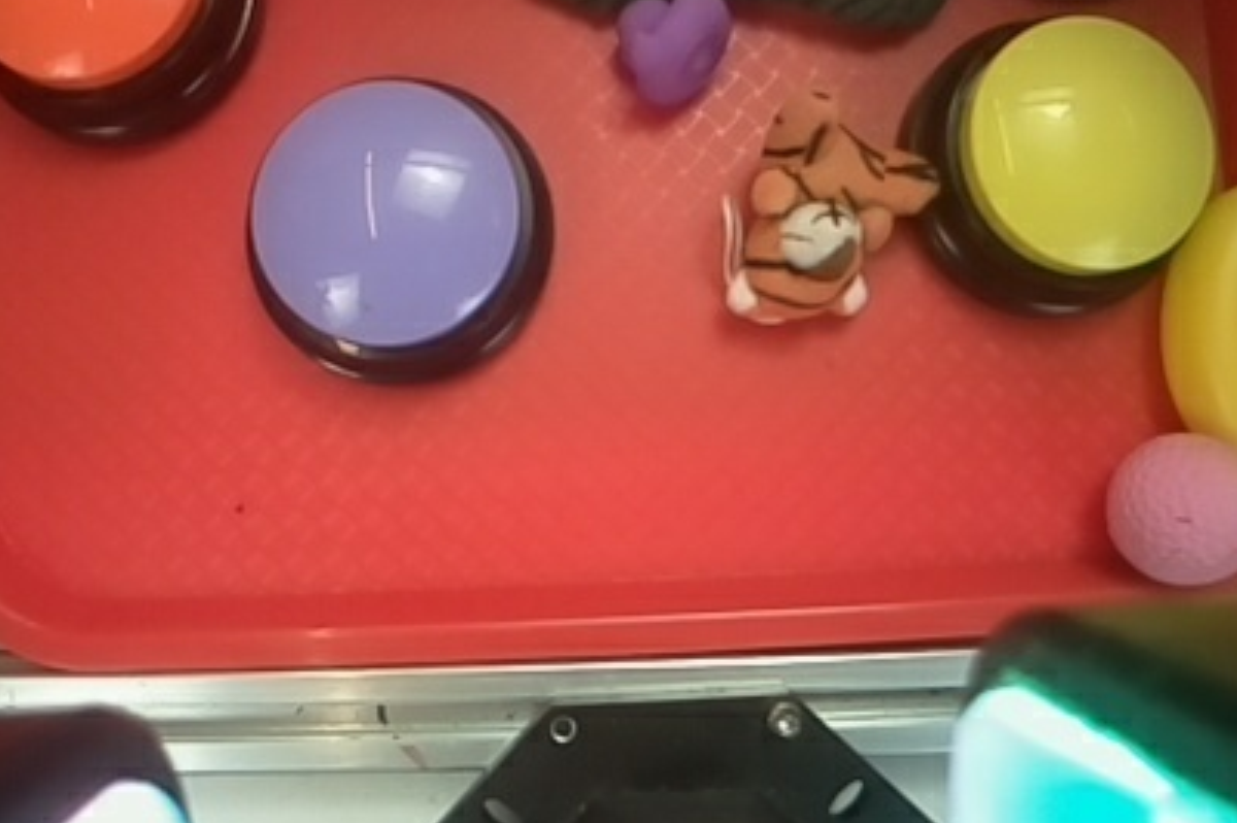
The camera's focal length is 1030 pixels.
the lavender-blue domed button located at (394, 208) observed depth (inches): 10.6
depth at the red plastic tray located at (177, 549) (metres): 0.294
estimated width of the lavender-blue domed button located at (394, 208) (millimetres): 81
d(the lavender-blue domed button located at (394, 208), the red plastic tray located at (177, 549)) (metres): 0.118
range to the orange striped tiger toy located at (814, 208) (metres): 0.271
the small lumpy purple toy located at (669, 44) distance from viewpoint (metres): 0.276
